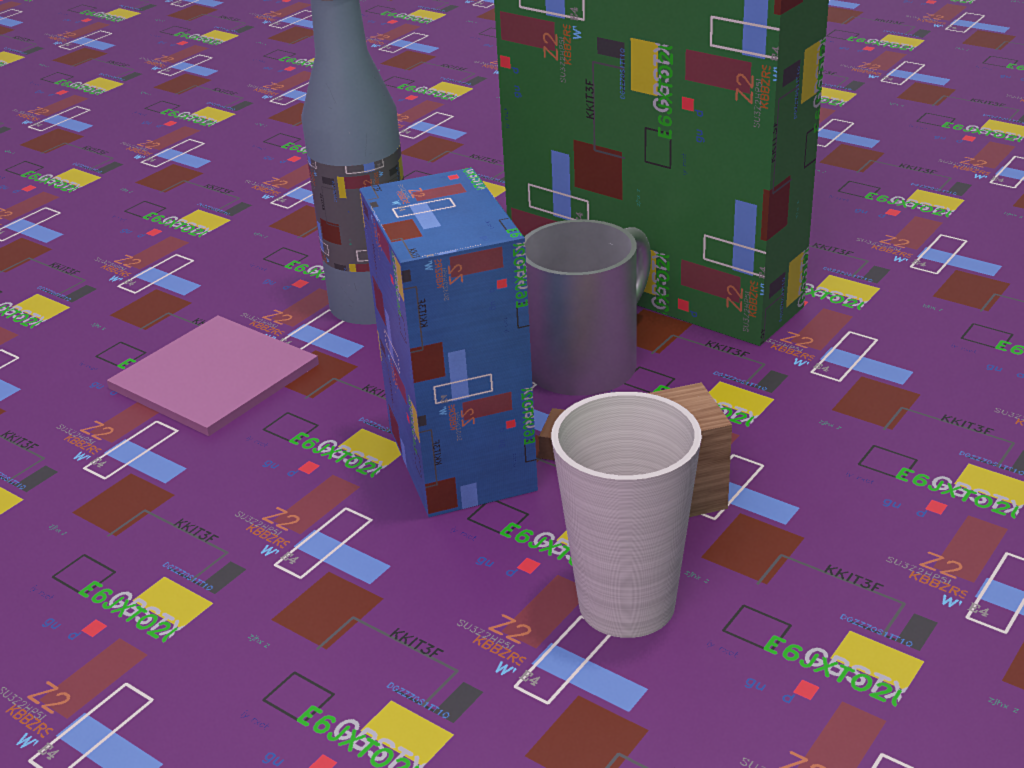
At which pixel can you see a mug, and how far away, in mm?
[584,304], 773 mm

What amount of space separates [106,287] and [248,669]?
0.415 metres

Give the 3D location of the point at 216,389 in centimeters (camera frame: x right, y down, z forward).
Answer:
(-18.2, 0.3, 82.4)

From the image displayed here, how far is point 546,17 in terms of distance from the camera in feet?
2.710

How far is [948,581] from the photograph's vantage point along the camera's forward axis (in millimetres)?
658

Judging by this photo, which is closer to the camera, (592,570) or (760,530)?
(592,570)

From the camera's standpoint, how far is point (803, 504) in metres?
0.713

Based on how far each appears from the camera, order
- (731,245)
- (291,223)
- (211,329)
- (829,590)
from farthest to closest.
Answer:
(291,223) > (211,329) > (731,245) > (829,590)

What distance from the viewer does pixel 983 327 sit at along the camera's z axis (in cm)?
84.9

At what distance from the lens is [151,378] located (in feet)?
2.750

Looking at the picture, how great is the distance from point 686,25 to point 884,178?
332mm

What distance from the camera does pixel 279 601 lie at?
26.40 inches

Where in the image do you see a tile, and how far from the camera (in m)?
[213,374], 0.838 m

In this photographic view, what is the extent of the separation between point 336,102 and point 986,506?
1.447ft

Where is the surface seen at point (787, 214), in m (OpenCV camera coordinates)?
(0.168, -0.103, 0.813)

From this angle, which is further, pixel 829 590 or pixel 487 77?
pixel 487 77

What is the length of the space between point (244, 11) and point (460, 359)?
3.022 ft

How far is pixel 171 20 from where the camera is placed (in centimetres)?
144.7

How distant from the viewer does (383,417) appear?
2.626 ft
